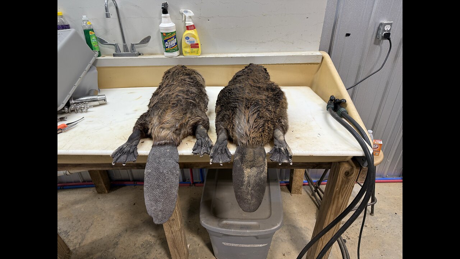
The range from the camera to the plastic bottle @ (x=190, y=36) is 1.42 m.
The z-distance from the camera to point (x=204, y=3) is 1.39 m.
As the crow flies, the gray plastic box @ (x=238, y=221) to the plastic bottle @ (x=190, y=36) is 1.03 m.
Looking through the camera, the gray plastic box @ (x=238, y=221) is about 1.27 m away.
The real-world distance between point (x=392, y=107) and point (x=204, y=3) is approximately 1.36 m.
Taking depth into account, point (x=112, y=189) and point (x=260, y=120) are 1.53 m apart.
